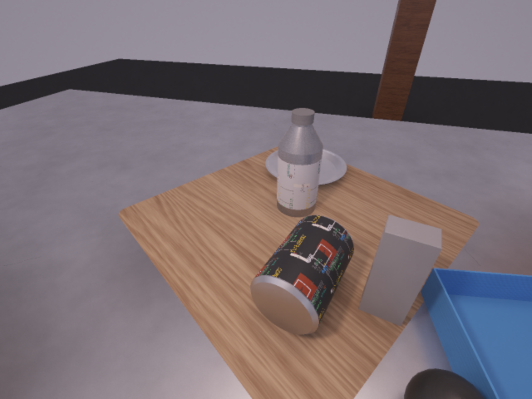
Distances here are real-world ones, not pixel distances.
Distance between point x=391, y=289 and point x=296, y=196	18.3 centimetres
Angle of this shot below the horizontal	36 deg
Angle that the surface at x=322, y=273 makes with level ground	40 deg
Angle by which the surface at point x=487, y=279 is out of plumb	0 deg
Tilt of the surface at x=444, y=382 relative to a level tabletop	26 deg
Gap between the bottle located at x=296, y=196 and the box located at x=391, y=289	14.5 centimetres
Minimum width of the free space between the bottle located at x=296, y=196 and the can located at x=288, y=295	6.8 centimetres
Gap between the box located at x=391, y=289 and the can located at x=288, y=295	2.3 centimetres
